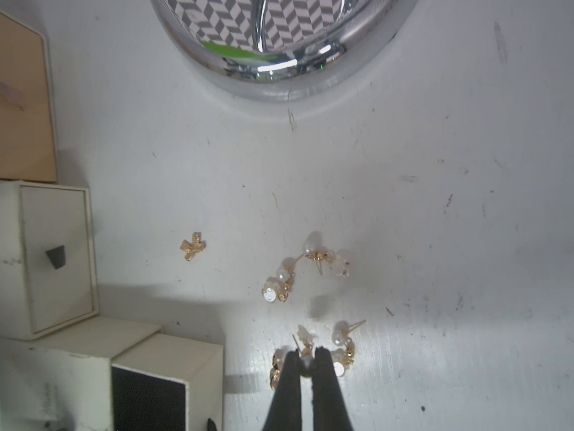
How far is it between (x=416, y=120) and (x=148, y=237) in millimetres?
164

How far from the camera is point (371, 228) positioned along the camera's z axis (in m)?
0.125

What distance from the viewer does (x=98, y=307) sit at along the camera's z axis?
0.158m

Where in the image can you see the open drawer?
(149, 403)

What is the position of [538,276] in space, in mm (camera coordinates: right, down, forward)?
(115, 26, 110)

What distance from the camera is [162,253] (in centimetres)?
14.9

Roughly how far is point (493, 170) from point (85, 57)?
24.6 centimetres

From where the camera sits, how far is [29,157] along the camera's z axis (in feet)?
0.481

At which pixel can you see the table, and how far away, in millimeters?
(453, 223), 118 millimeters

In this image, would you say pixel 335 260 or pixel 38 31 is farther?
pixel 38 31

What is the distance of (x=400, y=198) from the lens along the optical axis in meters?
0.122

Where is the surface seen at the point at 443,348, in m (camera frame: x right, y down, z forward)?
(0.077, 0.061, 0.119)

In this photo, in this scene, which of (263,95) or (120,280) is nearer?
(263,95)

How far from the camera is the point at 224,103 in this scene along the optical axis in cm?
14.0

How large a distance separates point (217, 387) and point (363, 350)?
8.4cm

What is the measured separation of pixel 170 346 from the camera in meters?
0.136

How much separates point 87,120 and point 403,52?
193 mm

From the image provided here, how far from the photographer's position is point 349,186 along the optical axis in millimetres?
127
